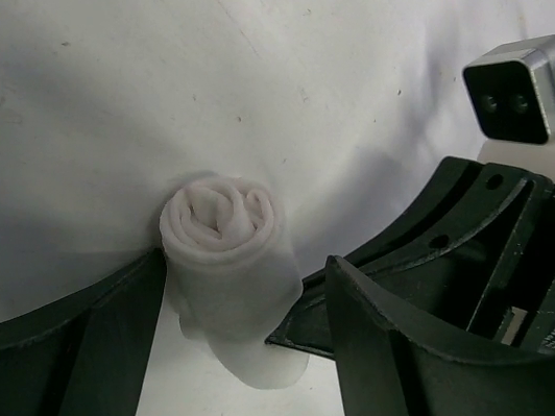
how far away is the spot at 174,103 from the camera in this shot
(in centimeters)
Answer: 12.9 cm
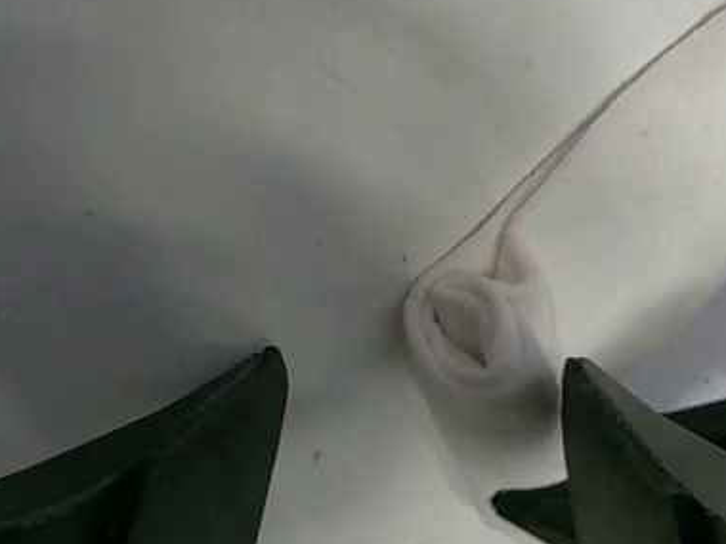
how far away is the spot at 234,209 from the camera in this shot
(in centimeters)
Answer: 13.3 cm
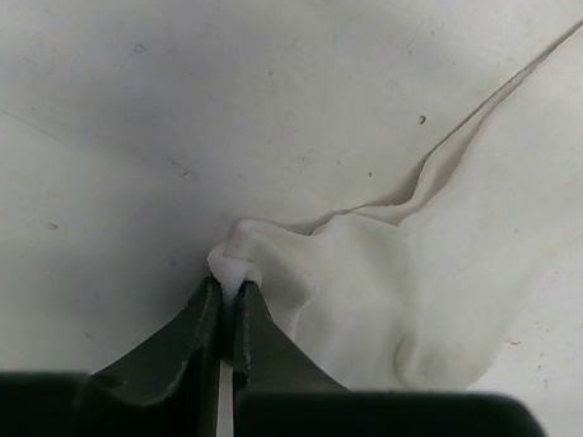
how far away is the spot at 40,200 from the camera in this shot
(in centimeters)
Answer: 11.7 cm
